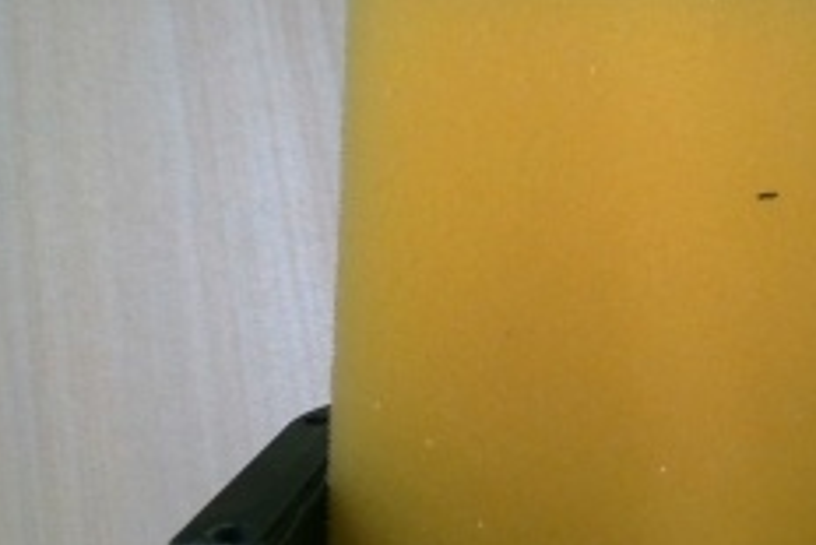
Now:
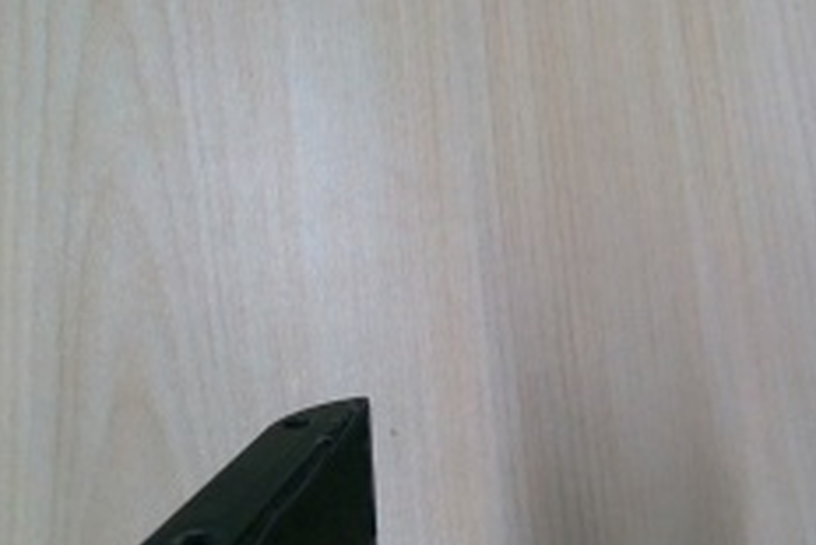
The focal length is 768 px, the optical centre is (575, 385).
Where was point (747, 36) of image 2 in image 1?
[267, 332]
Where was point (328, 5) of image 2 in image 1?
out of view
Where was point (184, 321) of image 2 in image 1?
out of view
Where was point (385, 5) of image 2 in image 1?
out of view
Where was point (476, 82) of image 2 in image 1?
[19, 380]
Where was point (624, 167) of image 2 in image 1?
[152, 462]
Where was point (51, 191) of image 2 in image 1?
out of view
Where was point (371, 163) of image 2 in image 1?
out of view
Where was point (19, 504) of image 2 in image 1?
out of view
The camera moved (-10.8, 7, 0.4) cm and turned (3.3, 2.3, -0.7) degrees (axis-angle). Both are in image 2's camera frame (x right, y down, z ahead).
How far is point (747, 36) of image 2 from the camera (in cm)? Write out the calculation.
Same point in image 1: (267, 332)
Lens distortion: small
With the camera's turn undone = (267, 332) rotated by (-3.3, -2.3, 0.7) degrees = (232, 372)
Parallax in x = 232 - 747 = -515 px
Pixels from centre = 232 - 575 = -343 px
Depth = (focal length · move right - pixels from centre · move ahead) / parallax = (768 · (-10.8) - (-343) · 0.4) / (-515) = (-8294.4 - (-137.2)) / (-515) = -8157.2 / (-515) = 15.8 cm
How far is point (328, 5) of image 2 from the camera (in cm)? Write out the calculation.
Same point in image 1: out of view, so can't triangulate
Depth by eye ≈ 16.0 cm
